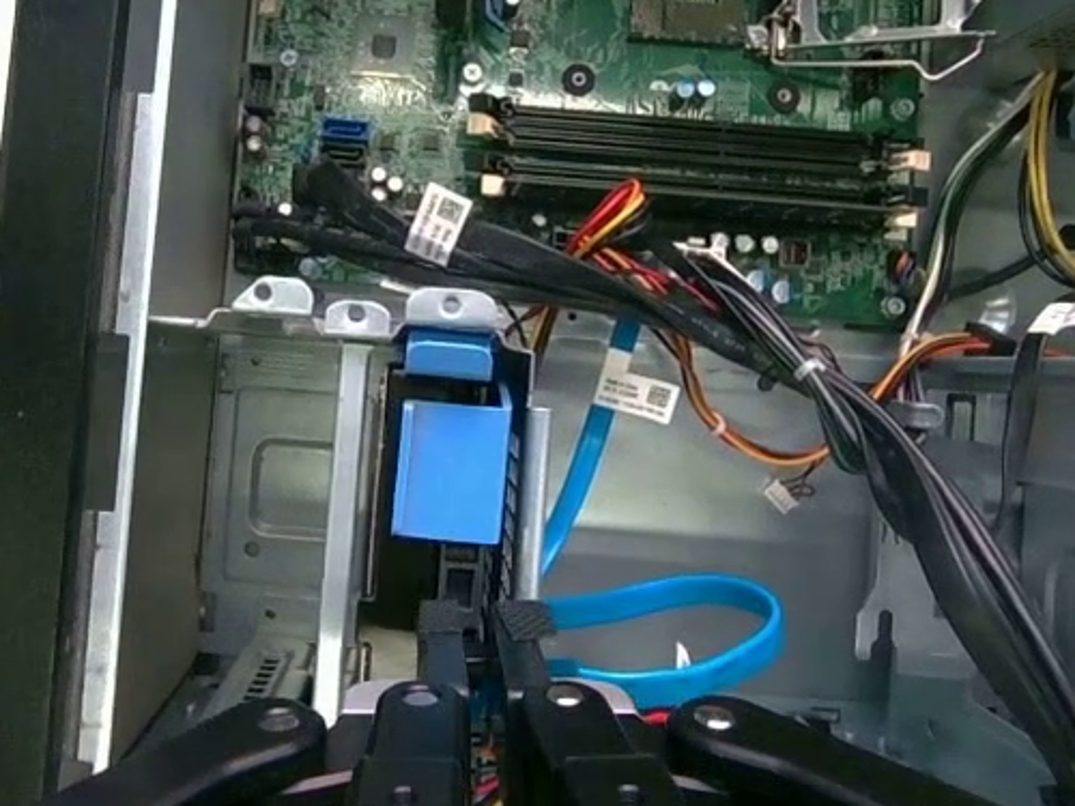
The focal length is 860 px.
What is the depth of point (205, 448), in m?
0.310
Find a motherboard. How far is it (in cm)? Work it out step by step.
Pixel: (643, 26)
Endpoints: (255, 12), (917, 58)
Apparent size = √((917 - 255)² + (58 - 12)²) = 664 px
True size ≈ 23.8 cm
Distance from the camera = focal length · true size / apparent size = 860 · 23.8 / 664 = 30.8 cm
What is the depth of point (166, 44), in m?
0.158
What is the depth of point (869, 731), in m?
0.307
